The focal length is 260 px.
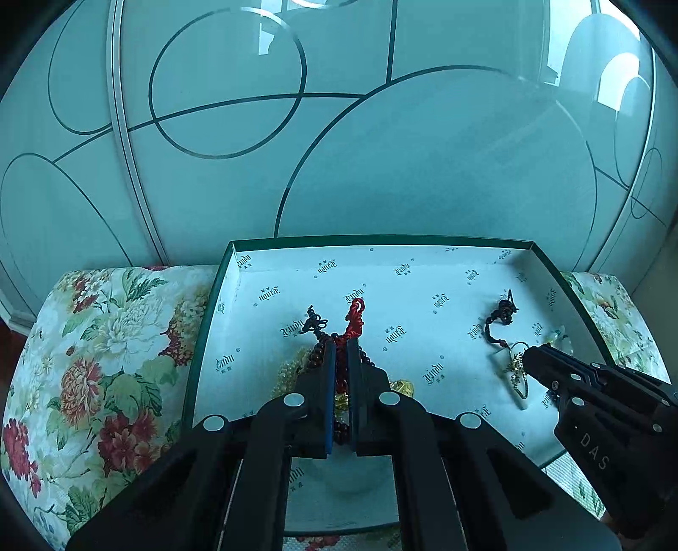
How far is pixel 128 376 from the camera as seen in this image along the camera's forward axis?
0.145 meters

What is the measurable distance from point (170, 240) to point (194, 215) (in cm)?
5.5

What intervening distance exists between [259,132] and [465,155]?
196 mm

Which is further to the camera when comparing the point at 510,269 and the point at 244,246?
the point at 510,269

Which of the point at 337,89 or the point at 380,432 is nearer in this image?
the point at 380,432

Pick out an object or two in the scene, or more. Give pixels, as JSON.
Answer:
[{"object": "red cord charm", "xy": [354, 315]}]

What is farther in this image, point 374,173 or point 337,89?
point 374,173

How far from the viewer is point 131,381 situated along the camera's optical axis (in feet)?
0.469

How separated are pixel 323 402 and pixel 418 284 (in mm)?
178

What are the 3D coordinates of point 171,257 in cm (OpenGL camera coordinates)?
(-21.5, 3.4, -27.7)

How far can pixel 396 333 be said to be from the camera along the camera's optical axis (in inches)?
7.68

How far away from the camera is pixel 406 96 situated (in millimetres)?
176

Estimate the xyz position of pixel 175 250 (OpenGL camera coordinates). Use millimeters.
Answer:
(-204, 40, -271)

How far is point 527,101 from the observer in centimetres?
16.3

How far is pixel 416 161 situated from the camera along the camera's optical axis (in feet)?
0.723

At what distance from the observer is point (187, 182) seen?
216 millimetres

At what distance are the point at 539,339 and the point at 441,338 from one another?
110 millimetres

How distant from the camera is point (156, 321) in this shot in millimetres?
187
